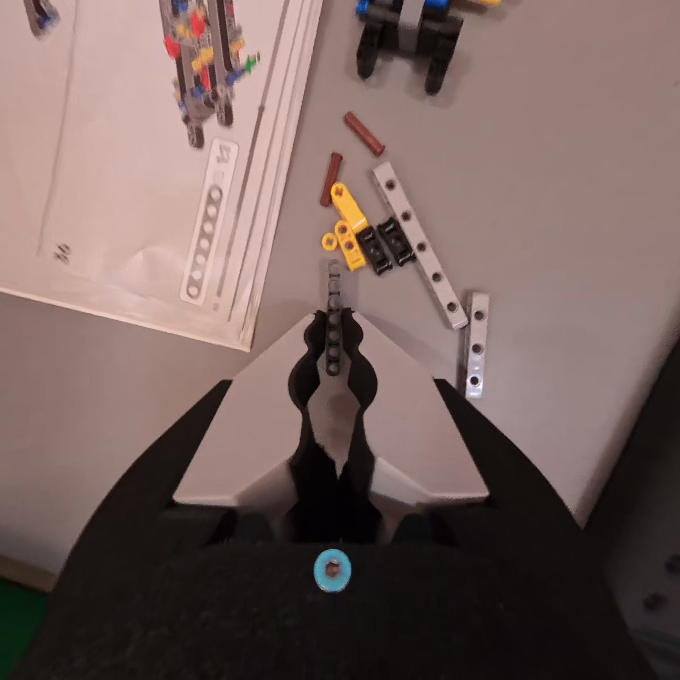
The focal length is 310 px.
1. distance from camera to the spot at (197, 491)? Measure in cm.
approximately 6.3 centimetres
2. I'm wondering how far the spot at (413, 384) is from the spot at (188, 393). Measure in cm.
approximately 12.9 centimetres
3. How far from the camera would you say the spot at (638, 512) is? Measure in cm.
approximately 14.6 centimetres
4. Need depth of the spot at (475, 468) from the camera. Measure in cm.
approximately 6.9 centimetres
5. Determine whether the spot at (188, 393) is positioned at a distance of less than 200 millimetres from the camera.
yes
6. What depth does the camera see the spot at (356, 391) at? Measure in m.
approximately 0.108 metres
